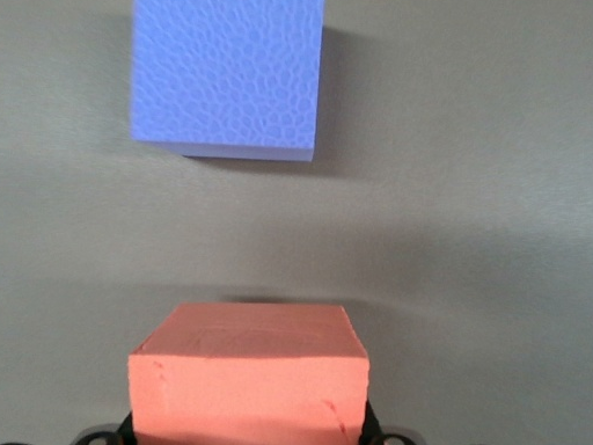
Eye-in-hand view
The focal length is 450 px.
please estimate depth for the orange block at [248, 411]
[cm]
approx. 11.2 centimetres
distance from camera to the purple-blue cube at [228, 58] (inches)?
approx. 5.7 inches
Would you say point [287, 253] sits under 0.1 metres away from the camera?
no
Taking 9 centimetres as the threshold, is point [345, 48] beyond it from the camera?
yes
